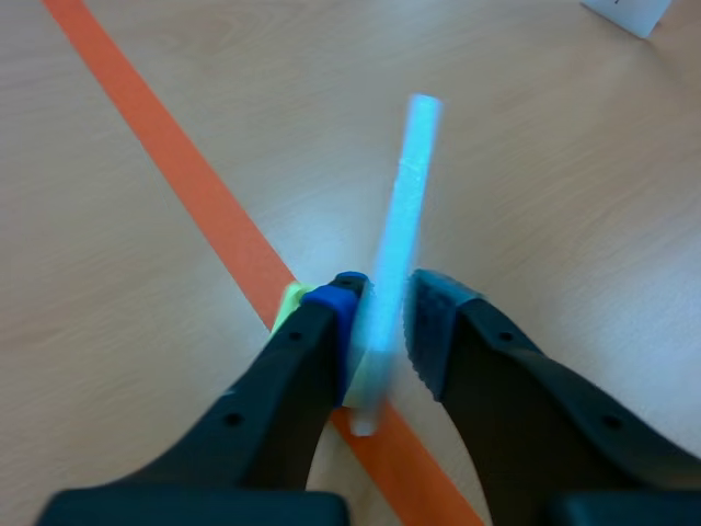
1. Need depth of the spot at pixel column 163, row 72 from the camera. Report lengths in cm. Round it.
21
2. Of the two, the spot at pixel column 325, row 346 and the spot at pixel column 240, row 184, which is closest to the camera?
spot at pixel column 325, row 346
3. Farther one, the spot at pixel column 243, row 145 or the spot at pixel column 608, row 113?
spot at pixel column 608, row 113
